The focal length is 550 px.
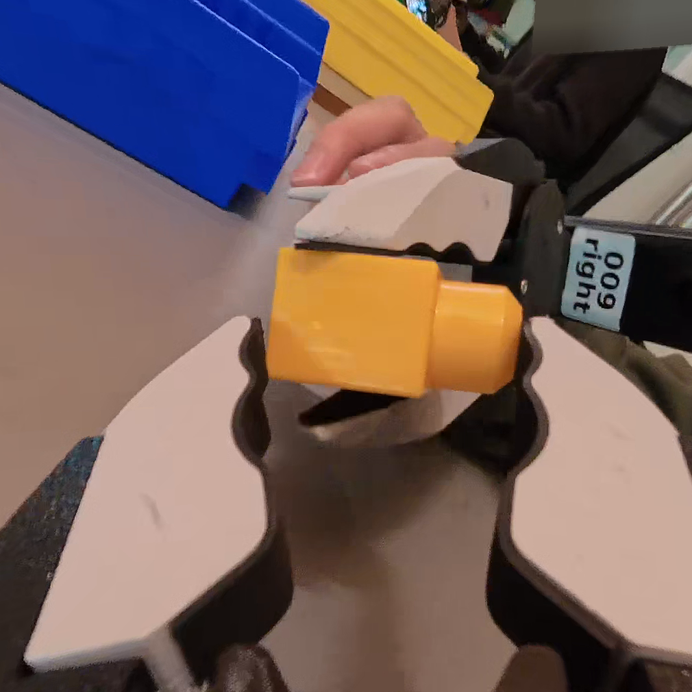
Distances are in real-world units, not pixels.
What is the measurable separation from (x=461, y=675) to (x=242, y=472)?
0.19m

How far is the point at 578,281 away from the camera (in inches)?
9.13

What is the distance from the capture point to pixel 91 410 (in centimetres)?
21.7

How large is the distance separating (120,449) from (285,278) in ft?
0.17

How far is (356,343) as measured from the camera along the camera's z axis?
0.12 meters

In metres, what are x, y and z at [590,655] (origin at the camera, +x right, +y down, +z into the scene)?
(0.029, 0.036, 0.061)

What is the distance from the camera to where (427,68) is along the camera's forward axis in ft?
2.43

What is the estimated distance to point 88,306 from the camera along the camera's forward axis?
0.832 feet

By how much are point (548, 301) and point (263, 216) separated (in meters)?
0.24

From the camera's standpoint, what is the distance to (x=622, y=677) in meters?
0.06

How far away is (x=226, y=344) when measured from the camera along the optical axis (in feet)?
0.38

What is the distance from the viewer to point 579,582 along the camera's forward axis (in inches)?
2.52

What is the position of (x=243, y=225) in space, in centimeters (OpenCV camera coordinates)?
(-6.6, -7.9, 37.5)

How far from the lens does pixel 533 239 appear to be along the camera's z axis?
201mm

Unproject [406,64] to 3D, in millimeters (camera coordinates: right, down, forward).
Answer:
(83, -373, 745)
